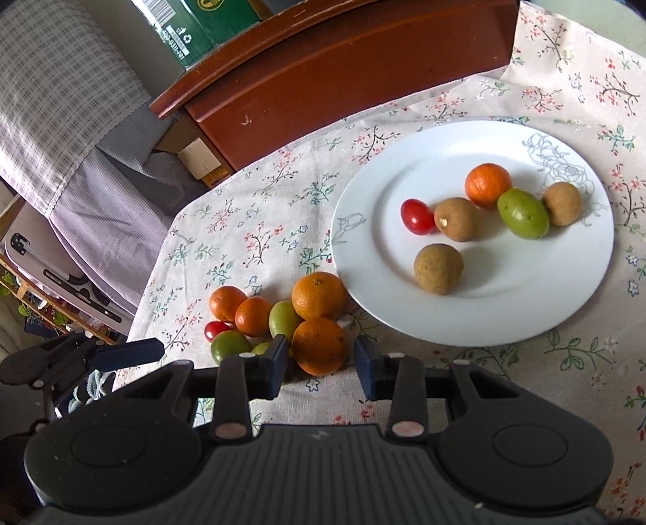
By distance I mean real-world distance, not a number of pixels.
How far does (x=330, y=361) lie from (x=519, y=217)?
0.134 m

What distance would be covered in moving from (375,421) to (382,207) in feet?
0.503

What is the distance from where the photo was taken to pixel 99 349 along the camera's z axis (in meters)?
0.160

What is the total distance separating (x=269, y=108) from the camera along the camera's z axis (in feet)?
1.056

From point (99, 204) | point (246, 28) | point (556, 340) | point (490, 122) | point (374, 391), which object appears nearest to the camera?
point (374, 391)

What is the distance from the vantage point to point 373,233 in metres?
0.212

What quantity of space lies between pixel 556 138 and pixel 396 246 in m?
0.178

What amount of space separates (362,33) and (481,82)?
14.2 cm

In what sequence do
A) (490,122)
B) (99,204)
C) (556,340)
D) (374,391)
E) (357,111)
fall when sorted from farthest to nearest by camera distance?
1. (99,204)
2. (357,111)
3. (490,122)
4. (556,340)
5. (374,391)

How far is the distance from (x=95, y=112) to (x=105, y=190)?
16.3cm

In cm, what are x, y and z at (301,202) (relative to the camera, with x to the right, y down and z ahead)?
(-1.7, -6.8, 29.0)

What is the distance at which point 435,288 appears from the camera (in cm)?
15.4

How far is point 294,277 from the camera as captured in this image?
9.25 inches

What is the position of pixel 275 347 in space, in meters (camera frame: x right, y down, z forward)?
(-0.018, 0.032, 0.122)

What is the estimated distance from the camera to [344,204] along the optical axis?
23.4 cm

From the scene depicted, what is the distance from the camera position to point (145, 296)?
0.346m

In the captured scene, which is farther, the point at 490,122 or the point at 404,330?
the point at 490,122

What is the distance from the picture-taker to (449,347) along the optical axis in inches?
5.72

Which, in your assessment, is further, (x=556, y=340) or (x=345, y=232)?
(x=345, y=232)

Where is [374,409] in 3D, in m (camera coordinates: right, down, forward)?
(0.030, 0.074, 0.147)

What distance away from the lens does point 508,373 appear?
0.402ft

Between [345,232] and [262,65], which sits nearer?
[345,232]

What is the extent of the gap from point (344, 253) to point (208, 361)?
13.9 cm
